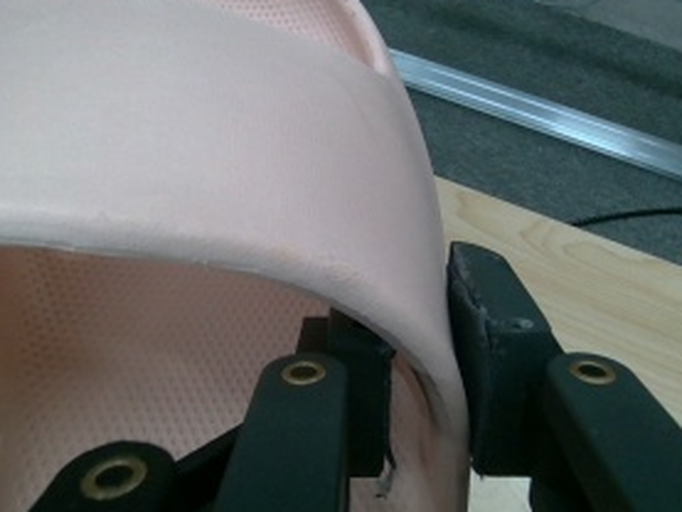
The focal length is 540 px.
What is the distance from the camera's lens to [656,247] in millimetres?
1055

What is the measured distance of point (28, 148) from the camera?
6.9 cm

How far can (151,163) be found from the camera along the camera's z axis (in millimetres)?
70

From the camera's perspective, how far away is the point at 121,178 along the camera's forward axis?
0.220 ft

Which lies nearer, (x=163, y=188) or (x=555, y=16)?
(x=163, y=188)

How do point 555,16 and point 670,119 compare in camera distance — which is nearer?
point 670,119

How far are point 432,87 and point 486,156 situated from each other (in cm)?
21.8

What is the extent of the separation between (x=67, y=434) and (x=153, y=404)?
21 mm

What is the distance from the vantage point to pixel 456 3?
1366 millimetres

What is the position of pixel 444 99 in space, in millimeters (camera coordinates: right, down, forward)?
(243, -365, 1238)

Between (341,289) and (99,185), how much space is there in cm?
3.2

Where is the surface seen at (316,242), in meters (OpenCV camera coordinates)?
(-0.003, -0.002, 0.070)

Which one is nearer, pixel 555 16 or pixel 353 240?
pixel 353 240

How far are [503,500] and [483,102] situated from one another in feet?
3.524

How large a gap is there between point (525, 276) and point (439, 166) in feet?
2.769

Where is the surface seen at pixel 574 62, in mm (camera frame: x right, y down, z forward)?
(569, -470, 1266)

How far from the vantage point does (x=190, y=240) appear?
0.065 metres

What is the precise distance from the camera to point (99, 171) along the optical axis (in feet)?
0.221

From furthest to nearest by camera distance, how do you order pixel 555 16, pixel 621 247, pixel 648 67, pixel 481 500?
pixel 555 16, pixel 648 67, pixel 621 247, pixel 481 500

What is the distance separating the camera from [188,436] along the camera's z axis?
142 mm

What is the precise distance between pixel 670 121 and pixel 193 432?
1359 mm

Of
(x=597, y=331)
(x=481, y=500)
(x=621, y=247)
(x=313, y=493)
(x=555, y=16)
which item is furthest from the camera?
(x=555, y=16)

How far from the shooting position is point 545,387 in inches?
2.73
